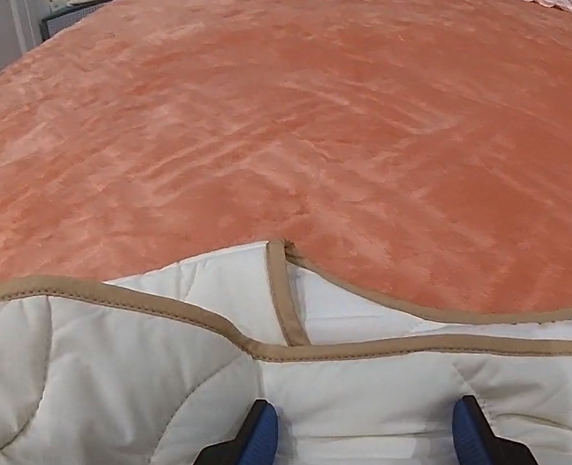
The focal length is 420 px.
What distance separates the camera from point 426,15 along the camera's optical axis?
20.63 inches

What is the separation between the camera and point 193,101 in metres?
0.297

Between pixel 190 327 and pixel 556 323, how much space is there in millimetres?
124

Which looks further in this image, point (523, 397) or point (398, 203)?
point (398, 203)

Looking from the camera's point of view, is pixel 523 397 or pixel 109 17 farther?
pixel 109 17

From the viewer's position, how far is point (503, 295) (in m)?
0.145

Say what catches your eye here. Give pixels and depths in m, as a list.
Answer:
- bed (363, 121): 0.255 m

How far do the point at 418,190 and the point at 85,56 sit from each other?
49.2cm

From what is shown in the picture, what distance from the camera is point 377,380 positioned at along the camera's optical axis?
11.1cm

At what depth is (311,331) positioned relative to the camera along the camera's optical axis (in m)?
0.130

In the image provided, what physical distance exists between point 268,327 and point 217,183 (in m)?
0.105

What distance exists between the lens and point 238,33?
0.448 m

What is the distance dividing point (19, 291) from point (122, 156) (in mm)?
161

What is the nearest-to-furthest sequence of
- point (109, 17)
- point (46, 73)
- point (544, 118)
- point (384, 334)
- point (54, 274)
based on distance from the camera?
point (384, 334) < point (54, 274) < point (544, 118) < point (46, 73) < point (109, 17)

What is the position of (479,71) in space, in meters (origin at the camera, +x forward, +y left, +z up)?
(0.336, -0.171, 0.158)

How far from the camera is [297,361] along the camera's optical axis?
119mm

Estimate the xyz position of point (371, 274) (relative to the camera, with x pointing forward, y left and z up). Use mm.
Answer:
(159, -33, -16)

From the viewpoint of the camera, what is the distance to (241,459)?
0.081 m
